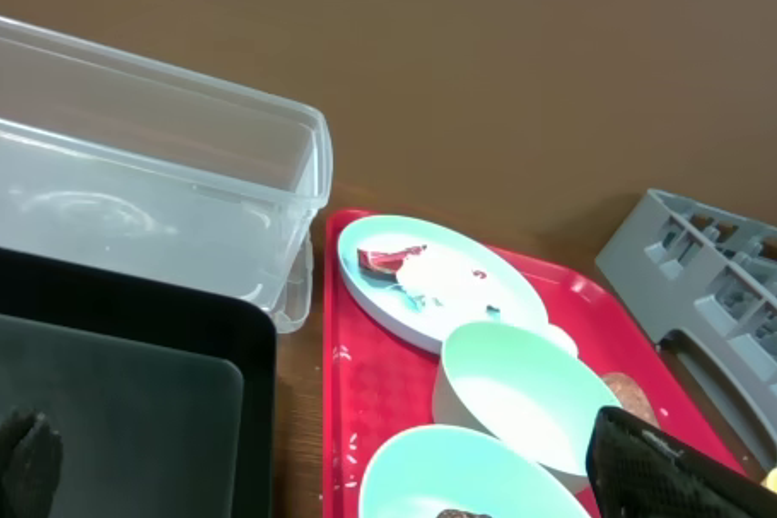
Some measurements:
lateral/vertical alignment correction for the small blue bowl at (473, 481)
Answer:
right: 7.7 centimeters, then down: 16.2 centimeters
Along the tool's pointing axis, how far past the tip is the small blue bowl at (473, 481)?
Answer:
12.7 centimeters
